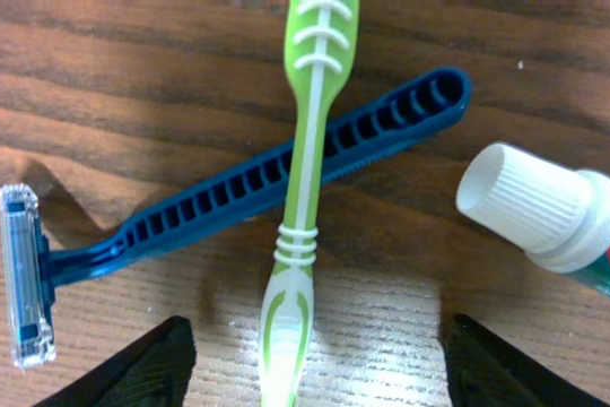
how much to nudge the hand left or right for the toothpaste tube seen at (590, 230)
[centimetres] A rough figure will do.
5 cm right
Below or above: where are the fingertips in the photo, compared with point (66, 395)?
above
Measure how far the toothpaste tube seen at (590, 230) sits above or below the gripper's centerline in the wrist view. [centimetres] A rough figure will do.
4 cm up
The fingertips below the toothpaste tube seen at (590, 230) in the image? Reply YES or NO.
YES
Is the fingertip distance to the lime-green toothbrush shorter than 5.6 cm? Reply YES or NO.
NO
